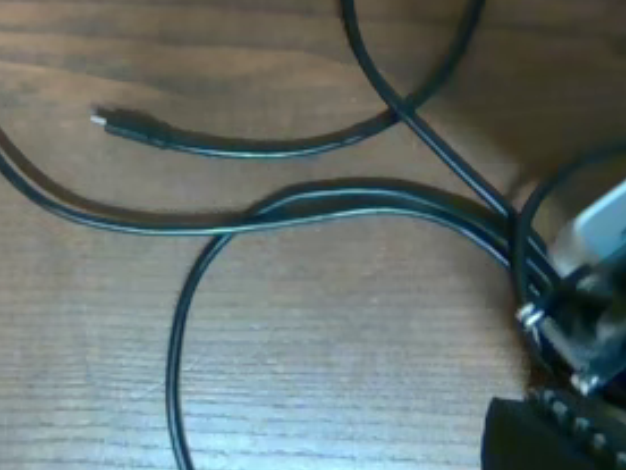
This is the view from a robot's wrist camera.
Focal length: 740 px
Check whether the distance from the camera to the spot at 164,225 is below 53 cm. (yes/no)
Yes.
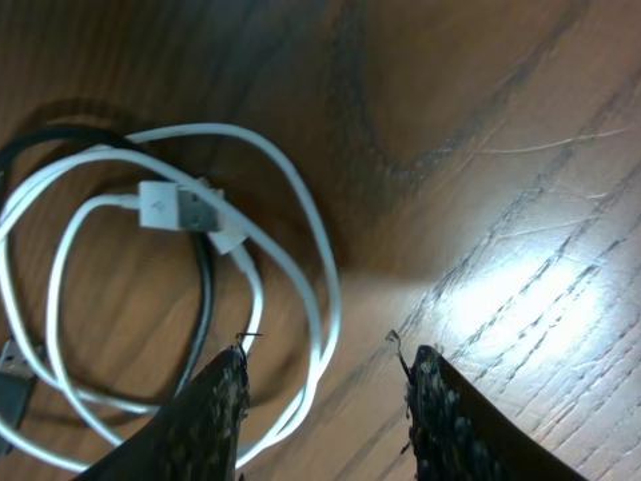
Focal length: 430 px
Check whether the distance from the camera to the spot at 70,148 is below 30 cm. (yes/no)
Yes.
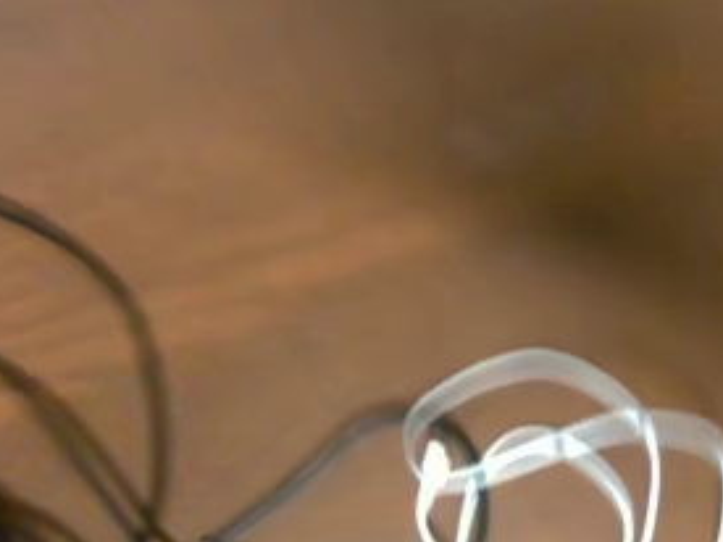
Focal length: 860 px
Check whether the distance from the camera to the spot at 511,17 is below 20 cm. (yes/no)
No.
